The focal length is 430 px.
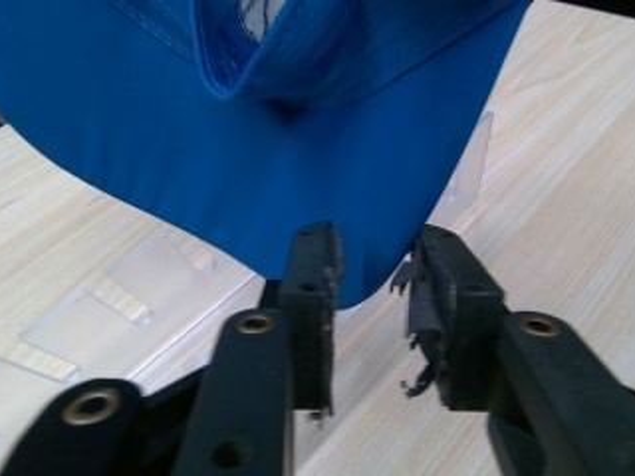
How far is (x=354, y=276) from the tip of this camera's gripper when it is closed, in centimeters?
1.7

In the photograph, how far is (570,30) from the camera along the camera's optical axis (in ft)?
1.16

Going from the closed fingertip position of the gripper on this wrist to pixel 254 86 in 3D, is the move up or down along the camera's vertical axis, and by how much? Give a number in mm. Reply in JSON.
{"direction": "up", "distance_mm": 45}

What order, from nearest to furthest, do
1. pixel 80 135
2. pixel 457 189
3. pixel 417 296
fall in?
1. pixel 417 296
2. pixel 80 135
3. pixel 457 189

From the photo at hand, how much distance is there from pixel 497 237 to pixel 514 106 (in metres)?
0.12

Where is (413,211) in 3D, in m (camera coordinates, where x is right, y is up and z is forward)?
(0.025, 0.007, 0.111)

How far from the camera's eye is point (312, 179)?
135 mm

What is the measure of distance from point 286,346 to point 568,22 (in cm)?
42.3

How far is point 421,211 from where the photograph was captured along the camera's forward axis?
11.1cm

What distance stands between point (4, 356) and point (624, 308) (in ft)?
1.09

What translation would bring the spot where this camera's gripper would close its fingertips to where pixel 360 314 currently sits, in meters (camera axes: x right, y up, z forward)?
(0.008, -0.033, 0.113)

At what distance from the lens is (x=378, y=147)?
110 mm

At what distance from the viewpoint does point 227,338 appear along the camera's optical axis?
0.225 ft

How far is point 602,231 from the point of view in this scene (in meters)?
0.23

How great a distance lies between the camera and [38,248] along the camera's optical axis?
0.971 ft

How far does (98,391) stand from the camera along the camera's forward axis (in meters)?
0.06

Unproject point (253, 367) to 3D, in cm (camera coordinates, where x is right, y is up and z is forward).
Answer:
(-0.9, -1.9, 6.2)

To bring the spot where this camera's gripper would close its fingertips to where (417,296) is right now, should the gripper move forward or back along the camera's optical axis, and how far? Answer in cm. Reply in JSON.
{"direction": "back", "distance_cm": 2.3}

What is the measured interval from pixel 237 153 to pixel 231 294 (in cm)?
11.6

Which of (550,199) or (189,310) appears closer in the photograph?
(189,310)

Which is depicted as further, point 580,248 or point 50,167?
point 50,167

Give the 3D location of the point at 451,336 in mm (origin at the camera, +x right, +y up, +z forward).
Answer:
(24, -17, 75)

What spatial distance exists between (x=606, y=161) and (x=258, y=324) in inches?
10.87

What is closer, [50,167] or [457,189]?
[457,189]

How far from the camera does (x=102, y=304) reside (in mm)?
191

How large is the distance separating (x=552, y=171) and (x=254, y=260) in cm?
20.4

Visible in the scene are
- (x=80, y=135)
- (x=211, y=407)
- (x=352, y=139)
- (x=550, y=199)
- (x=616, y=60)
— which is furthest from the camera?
(x=616, y=60)
